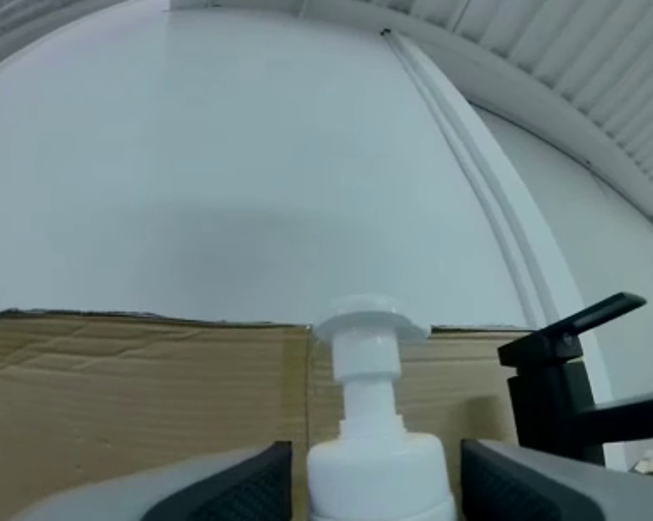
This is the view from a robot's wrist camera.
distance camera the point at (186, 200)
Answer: The point at (186, 200) sits about 0.292 m away.
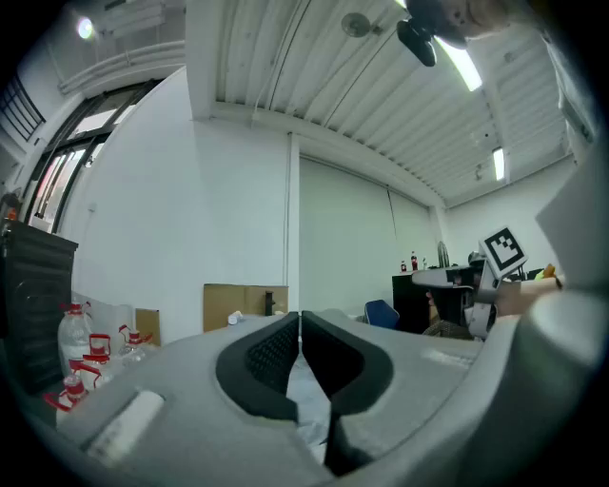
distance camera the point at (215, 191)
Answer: The point at (215, 191) sits about 1.046 m away.
